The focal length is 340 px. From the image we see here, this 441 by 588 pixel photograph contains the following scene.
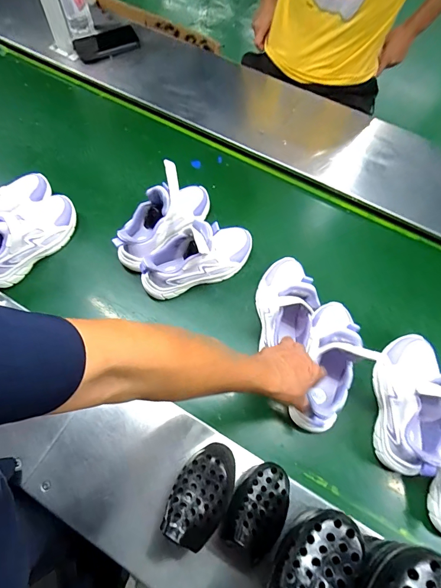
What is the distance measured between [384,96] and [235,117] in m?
1.875

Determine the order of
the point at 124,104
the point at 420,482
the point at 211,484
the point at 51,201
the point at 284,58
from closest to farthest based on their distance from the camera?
1. the point at 211,484
2. the point at 420,482
3. the point at 51,201
4. the point at 124,104
5. the point at 284,58

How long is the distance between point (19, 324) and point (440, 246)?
0.813 m

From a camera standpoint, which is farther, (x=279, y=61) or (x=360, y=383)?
(x=279, y=61)

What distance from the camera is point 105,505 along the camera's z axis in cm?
50.1

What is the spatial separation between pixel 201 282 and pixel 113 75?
64.7cm

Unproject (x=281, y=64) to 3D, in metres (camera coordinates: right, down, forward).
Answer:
(0.162, -0.635, 1.018)

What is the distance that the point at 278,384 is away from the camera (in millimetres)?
422

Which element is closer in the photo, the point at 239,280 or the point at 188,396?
the point at 188,396

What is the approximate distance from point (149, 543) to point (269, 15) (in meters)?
1.325

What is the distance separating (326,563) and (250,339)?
0.362 m

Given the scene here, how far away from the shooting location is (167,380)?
305 millimetres

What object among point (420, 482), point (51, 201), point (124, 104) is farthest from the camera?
point (124, 104)

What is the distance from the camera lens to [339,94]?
3.352 feet

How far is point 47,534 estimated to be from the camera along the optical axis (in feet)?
1.591

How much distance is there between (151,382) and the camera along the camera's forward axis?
29.7 centimetres

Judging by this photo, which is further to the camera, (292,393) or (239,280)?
(239,280)

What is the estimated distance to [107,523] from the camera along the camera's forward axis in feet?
1.617

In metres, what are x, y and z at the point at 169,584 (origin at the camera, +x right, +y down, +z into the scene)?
(-0.076, 0.430, 0.462)

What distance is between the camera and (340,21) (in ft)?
2.882

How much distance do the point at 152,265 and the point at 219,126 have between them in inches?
20.56

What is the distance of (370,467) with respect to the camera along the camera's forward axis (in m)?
0.586

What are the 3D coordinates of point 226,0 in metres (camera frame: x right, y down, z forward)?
(0.018, -1.669, 2.094)
